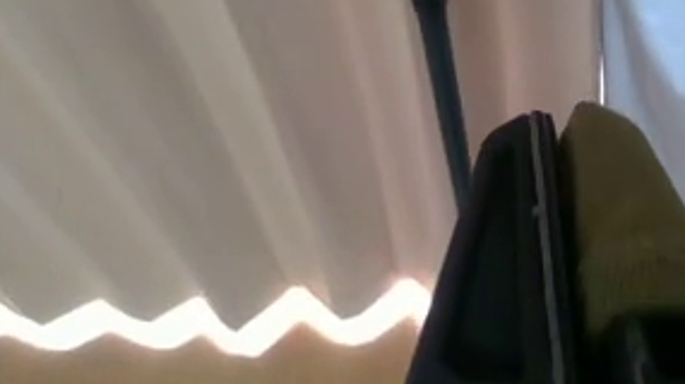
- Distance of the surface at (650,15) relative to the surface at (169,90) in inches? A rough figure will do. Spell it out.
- Twenty-one inches
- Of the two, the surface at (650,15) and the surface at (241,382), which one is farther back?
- The surface at (241,382)
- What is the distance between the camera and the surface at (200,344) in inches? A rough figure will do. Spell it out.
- Fifty-two inches
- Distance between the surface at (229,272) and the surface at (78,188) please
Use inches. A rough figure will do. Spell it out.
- Ten inches
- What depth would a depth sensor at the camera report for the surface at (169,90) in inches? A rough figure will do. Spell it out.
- Thirty-six inches
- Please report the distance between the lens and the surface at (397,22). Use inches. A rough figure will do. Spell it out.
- Thirty-two inches
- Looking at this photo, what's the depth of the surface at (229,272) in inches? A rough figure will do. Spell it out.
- Forty-seven inches
